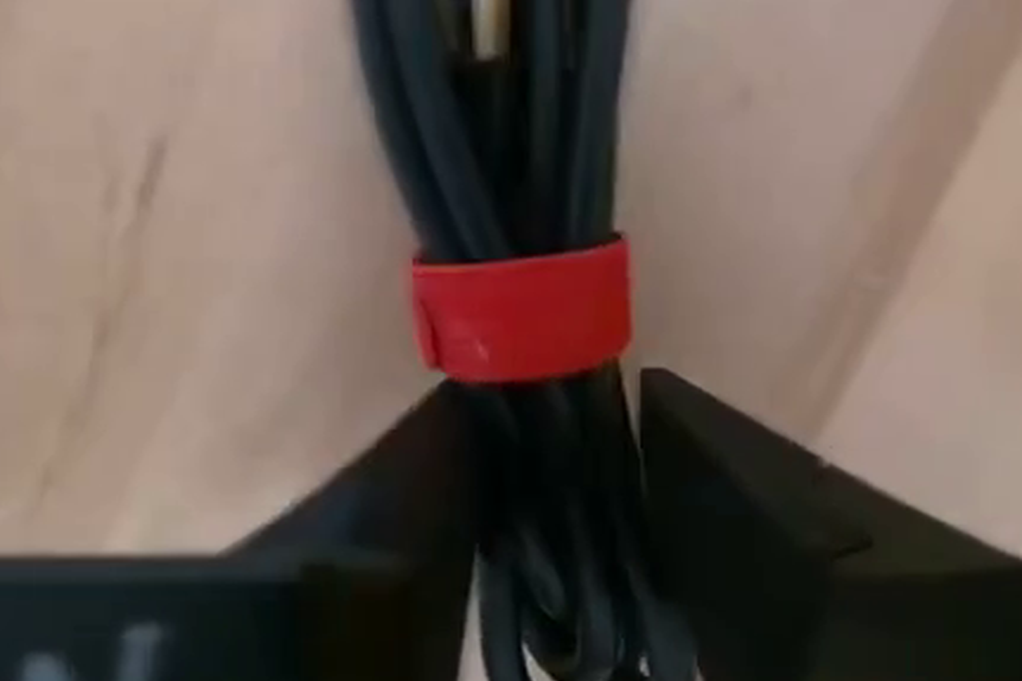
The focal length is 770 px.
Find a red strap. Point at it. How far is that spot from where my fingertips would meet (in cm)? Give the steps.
Where the fingertips would meet: pixel (566, 409), depth ≈ 11.0 cm
Red strap: pixel (522, 319), depth ≈ 8.5 cm
Ahead = object depth − fingertip depth = 8.5 − 11.0 = -2.5 cm
Right of the fingertips ≈ -0.7 cm
Down from the fingertips ≈ -1.4 cm
Distance = √(ahead² + right² + down²) = √((-2.5)² + (-0.7)² + (-1.4)²) = 2.9 cm
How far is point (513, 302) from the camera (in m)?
0.09
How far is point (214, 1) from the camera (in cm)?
9.8
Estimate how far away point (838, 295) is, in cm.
11.2
